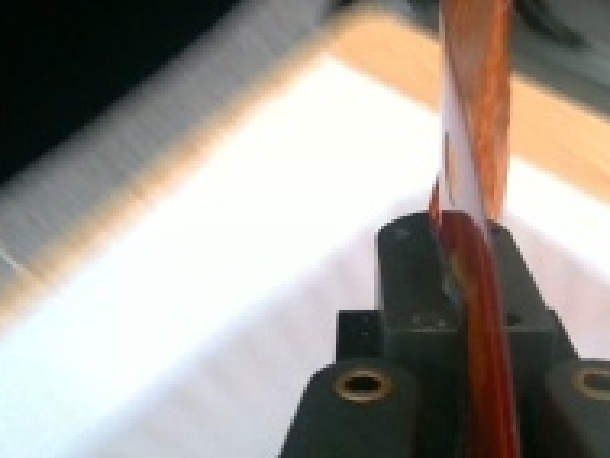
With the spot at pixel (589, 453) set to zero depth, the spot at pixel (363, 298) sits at twenty-one centimetres.
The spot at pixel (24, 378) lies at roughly thirty-seven centimetres from the camera.
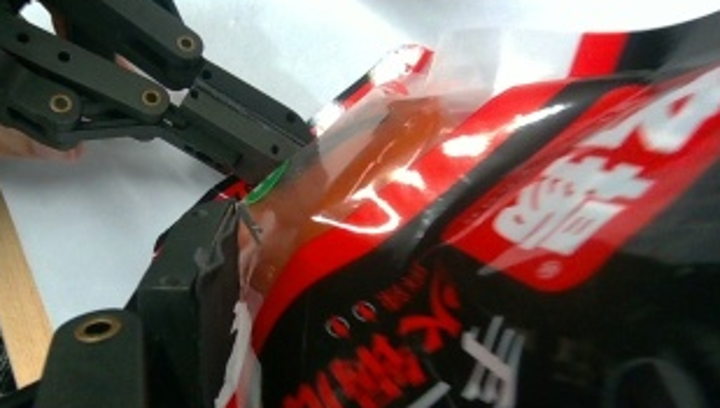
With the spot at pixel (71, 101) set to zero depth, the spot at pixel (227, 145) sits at two centimetres.
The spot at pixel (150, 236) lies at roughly seventeen centimetres from the camera.
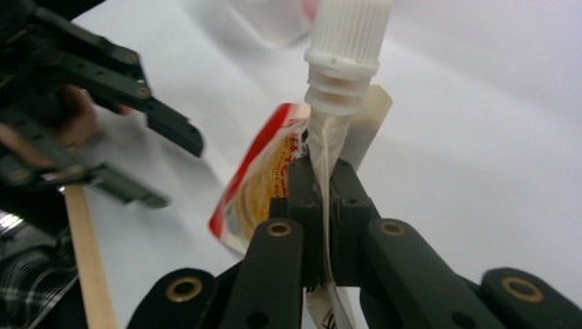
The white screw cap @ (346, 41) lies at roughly eight centimetres from the camera.
